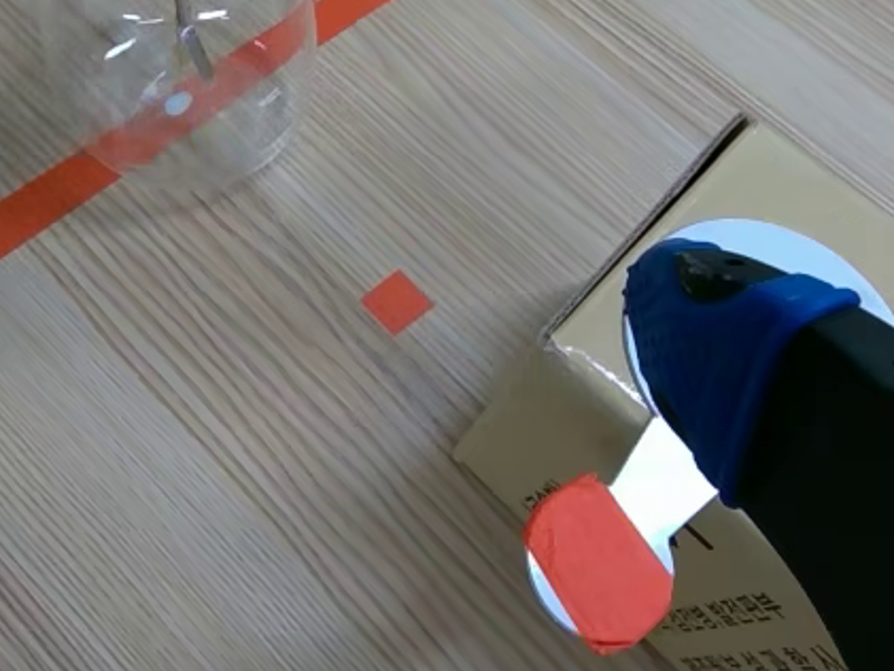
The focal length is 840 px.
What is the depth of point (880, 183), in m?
0.345
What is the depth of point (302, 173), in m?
0.323
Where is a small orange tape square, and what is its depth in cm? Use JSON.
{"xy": [396, 300], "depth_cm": 30.3}
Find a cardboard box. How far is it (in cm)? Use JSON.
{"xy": [746, 638], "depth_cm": 20.2}
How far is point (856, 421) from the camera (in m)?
0.075
